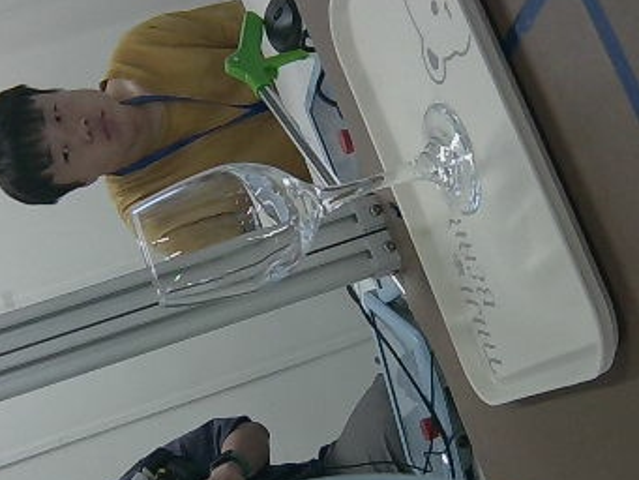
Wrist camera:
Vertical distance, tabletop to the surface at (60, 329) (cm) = 28
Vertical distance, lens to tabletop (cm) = 20
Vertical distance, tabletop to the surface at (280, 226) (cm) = 12
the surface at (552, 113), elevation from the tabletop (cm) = 0
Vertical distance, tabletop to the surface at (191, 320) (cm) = 18
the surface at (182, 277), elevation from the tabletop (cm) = 18
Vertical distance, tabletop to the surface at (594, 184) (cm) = 0
